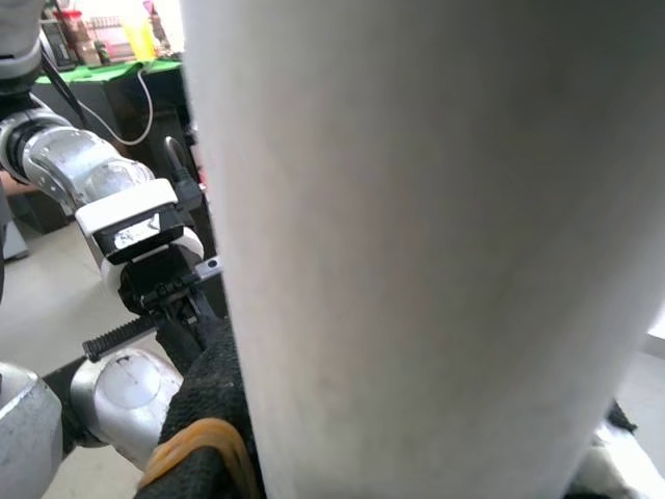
distance camera to the spot at pixel 368,436 = 55 mm
3D distance between the spot at pixel 127,288 and the spot at pixel 185,360 = 54 mm
the spot at pixel 185,360 camera distance = 225 mm
closest between the spot at pixel 484,378 and the spot at pixel 176,186 = the spot at pixel 484,378
the spot at pixel 127,288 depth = 238 mm
the spot at pixel 135,294 distance from viewpoint = 234 mm
camera-to-spot at pixel 28,142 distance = 320 mm
